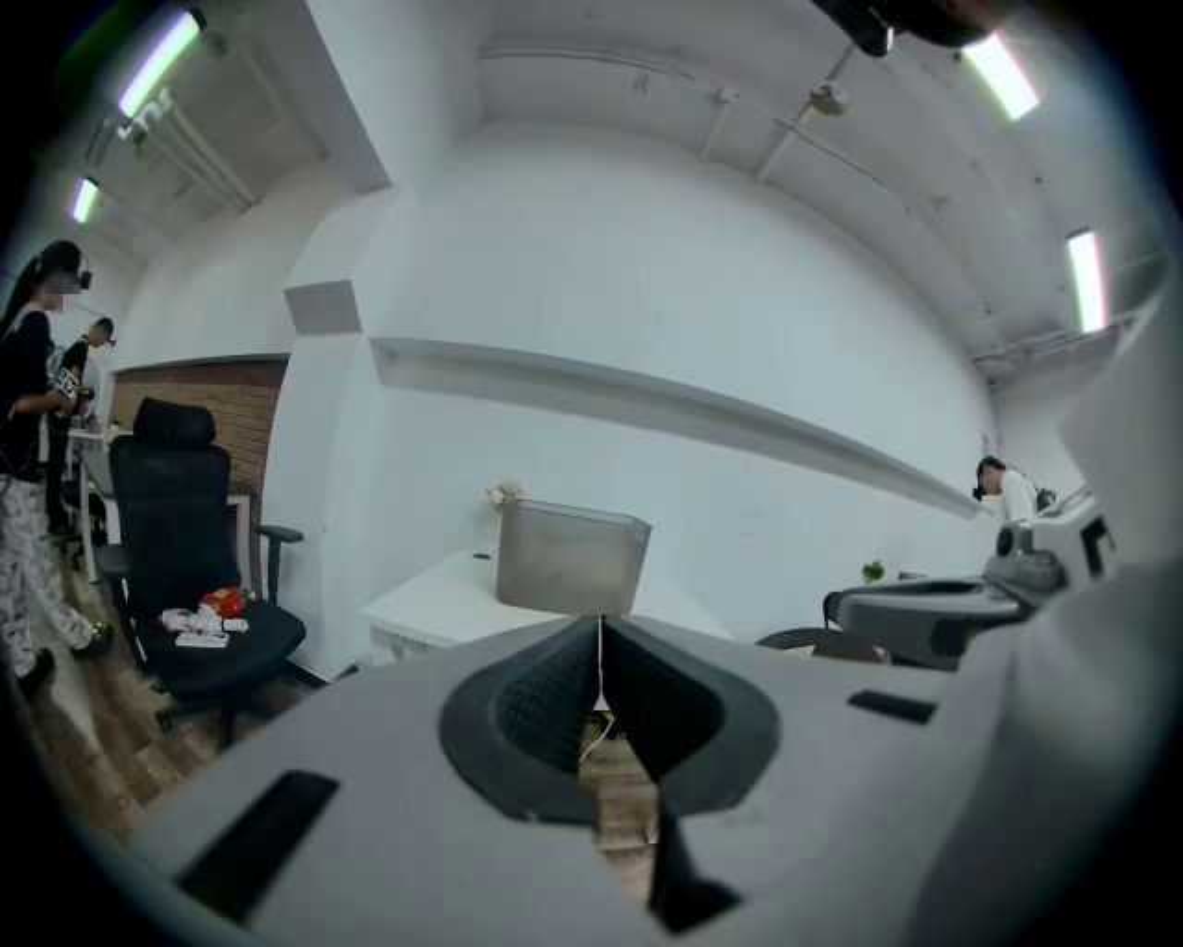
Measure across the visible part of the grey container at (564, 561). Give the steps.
Actual size ≈ 33.1 cm
Edges: (500, 550), (640, 572)
Apparent size = √((640 − 500)² + (572 − 550)²) = 142 px
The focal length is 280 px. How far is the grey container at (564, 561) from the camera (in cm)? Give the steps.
Depth = focal length × actual size / apparent size = 280 × 33.1 / 142 = 65.3 cm
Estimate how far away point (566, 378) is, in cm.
104.6
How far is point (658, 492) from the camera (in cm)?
106.9
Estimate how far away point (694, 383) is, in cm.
93.4
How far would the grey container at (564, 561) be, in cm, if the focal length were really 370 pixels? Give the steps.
Depth = focal length × actual size / apparent size = 370 × 33.1 / 142 = 86.2 cm
